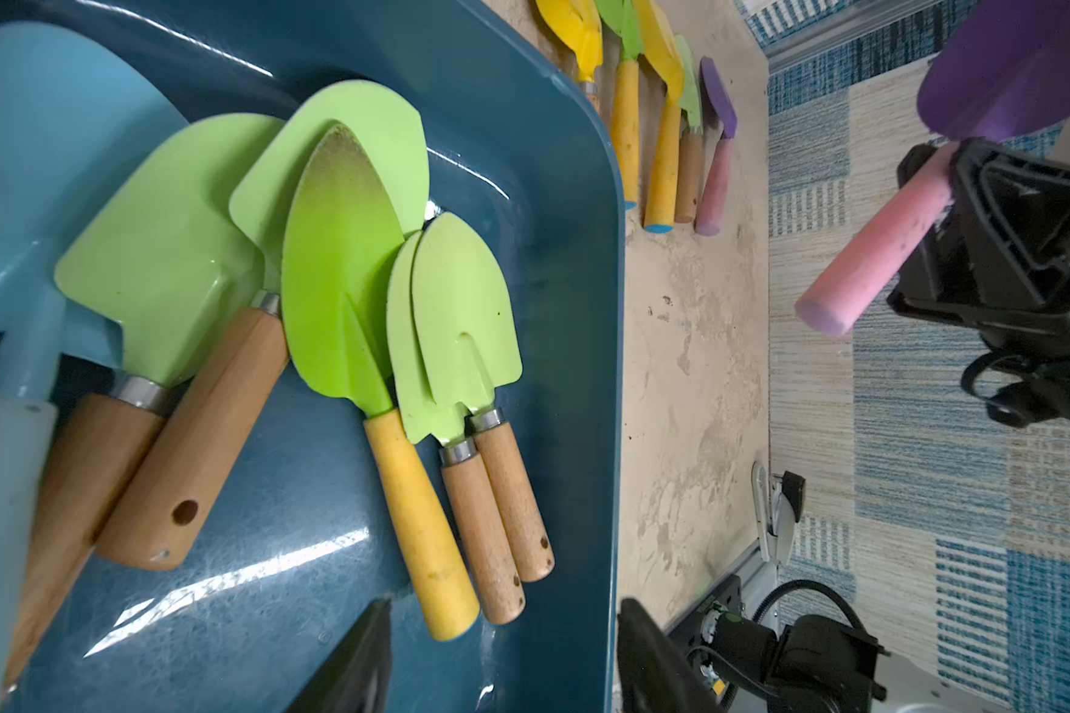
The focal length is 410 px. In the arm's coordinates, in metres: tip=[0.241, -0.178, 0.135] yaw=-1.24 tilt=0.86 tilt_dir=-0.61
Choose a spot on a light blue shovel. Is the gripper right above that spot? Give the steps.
Light blue shovel: pixel (40, 157)
Spot straight below the gripper: (330, 475)
Gap right in the picture ≈ -0.082 m
Gap up in the picture ≈ 0.098 m
Picture right, in the arm's axes = (cos(yaw), sin(yaw)) = (cos(-1.24), sin(-1.24)) = (0.325, -0.946)
Picture up, in the arm's axes = (-sin(yaw), cos(yaw)) = (0.946, 0.325)
Move = gap right × picture right + gap up × picture up = -0.082 × (0.325, -0.946) + 0.098 × (0.946, 0.325) = (0.066, 0.109) m
Goal = tip + move = (0.241, -0.178) + (0.066, 0.109) = (0.307, -0.069) m
Distance to move = √(0.066² + 0.109²) = 0.127 m
Lined up (within 0.02 m)? 0.127 ≥ 0.02, so no
